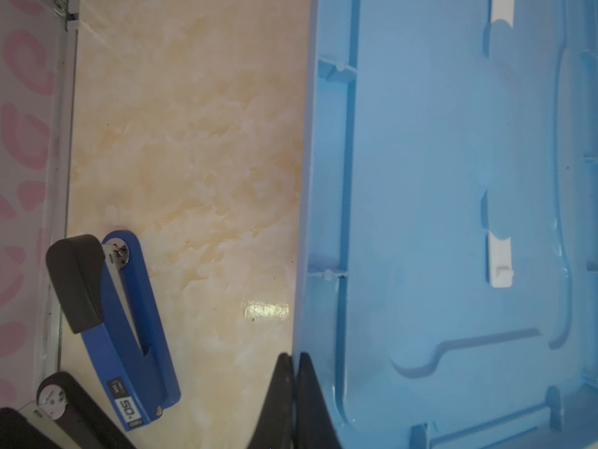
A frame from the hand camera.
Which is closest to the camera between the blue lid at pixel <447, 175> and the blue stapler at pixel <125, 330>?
blue lid

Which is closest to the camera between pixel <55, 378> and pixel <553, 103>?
pixel <553, 103>

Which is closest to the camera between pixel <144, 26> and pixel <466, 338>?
pixel <466, 338>

